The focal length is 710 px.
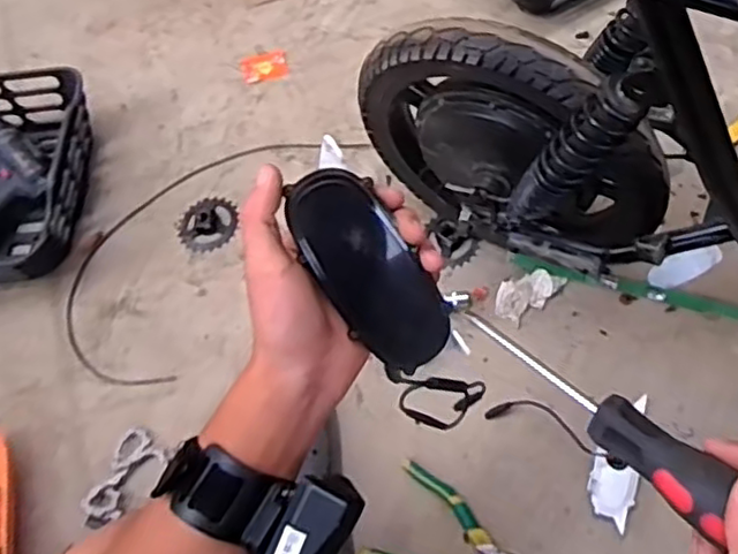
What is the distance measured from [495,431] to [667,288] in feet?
0.99

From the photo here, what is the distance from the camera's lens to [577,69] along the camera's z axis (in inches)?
25.25

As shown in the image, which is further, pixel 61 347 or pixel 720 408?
pixel 61 347

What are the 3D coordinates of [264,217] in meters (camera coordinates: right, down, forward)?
(-0.053, -0.035, 0.405)

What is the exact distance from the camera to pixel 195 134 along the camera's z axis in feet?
3.92

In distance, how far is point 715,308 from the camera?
2.983 ft

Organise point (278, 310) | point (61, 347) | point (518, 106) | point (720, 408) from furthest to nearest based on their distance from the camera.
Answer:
point (61, 347), point (720, 408), point (518, 106), point (278, 310)

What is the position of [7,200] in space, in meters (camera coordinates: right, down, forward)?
(-0.501, -0.123, 1.143)

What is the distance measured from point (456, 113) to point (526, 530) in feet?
1.62

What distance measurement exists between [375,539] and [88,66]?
90.8 cm

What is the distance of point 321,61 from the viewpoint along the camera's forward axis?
1197 mm

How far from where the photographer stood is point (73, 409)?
3.435 feet

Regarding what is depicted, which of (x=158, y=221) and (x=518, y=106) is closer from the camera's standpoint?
(x=518, y=106)

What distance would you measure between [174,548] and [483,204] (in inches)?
18.57

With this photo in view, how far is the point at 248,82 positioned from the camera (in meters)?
1.21

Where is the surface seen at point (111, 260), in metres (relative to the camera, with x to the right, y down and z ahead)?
(-0.354, -0.036, 1.128)

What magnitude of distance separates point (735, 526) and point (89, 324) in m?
0.95

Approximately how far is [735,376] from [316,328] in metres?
0.68

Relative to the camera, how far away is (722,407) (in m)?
0.87

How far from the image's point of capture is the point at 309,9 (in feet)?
4.14

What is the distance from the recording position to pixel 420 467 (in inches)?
35.90

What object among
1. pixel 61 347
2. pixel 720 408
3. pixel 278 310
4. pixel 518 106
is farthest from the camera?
pixel 61 347
